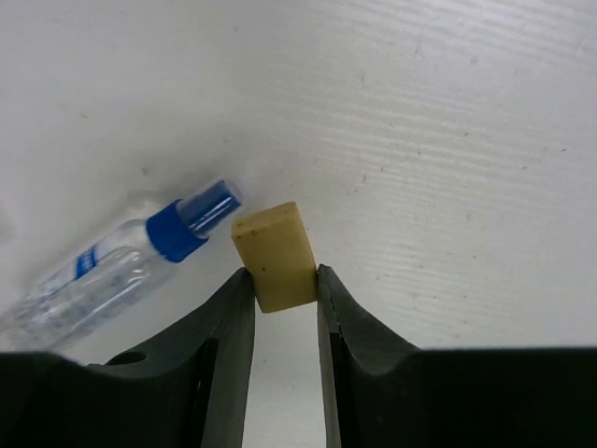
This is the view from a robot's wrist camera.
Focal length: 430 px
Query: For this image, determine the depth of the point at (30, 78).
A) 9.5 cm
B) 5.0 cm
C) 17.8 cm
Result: C
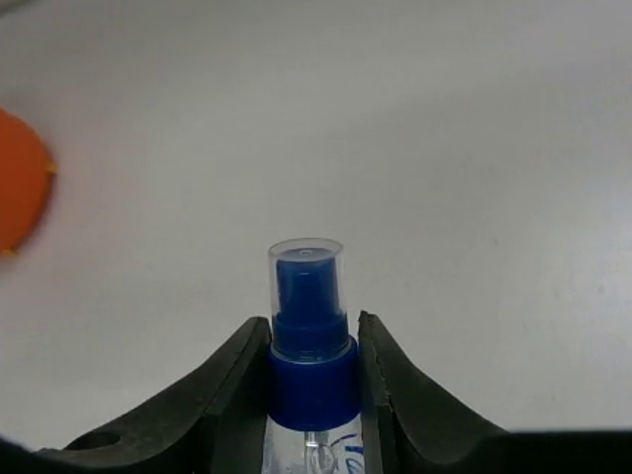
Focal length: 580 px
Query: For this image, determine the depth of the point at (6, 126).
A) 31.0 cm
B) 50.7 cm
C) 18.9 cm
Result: B
